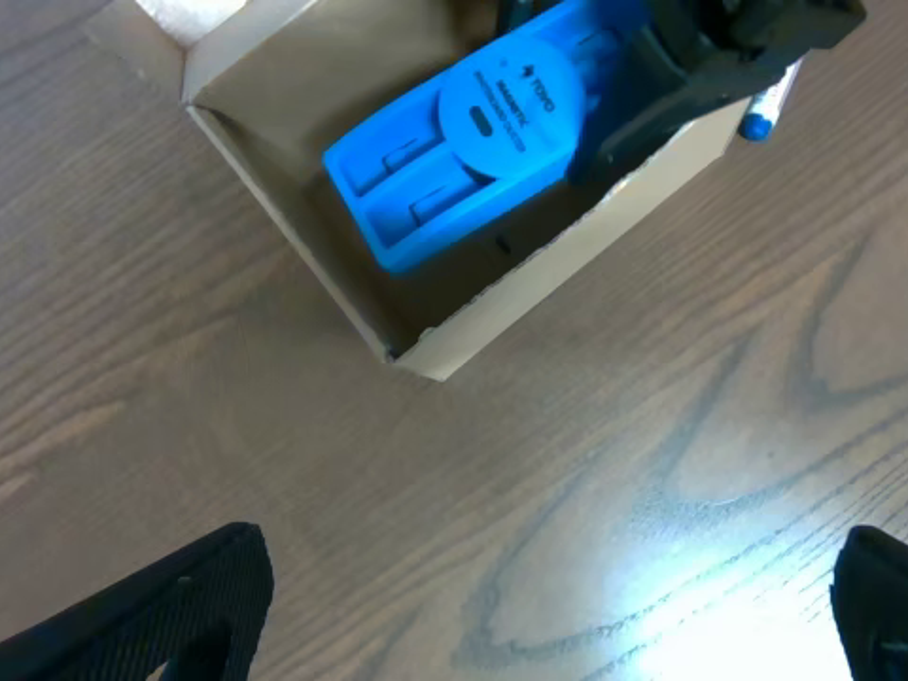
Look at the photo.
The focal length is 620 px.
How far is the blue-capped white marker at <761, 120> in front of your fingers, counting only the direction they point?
26.3 centimetres

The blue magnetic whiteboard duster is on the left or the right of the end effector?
left

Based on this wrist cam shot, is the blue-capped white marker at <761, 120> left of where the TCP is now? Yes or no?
no

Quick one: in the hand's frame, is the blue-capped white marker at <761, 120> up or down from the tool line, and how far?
up 3.6 centimetres

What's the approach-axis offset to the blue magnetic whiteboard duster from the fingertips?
15.6 centimetres

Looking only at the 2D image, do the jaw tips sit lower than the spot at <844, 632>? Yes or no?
no

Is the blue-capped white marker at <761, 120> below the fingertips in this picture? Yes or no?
no

